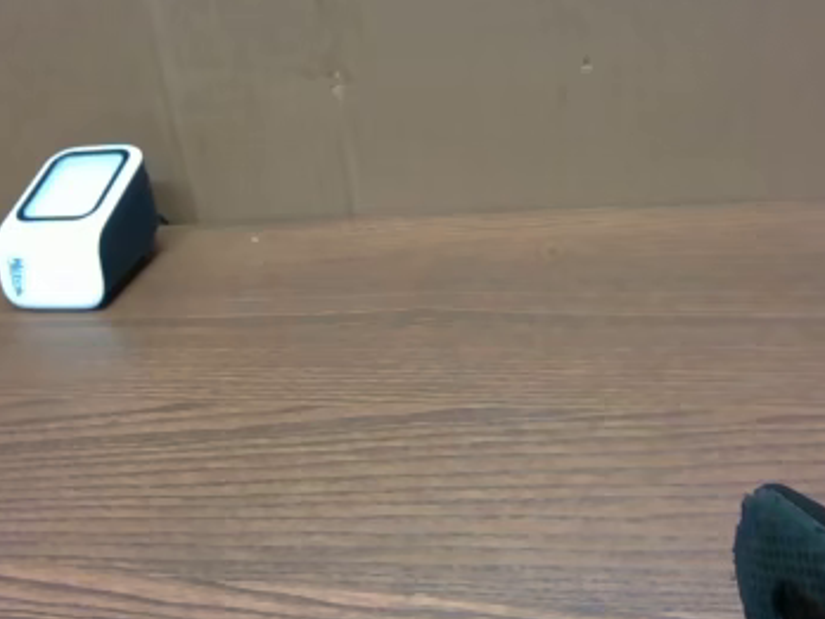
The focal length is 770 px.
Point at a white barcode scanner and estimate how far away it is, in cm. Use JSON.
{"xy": [74, 245], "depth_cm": 55.5}
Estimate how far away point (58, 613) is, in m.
0.321
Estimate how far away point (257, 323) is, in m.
0.524
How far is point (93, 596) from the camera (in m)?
0.328
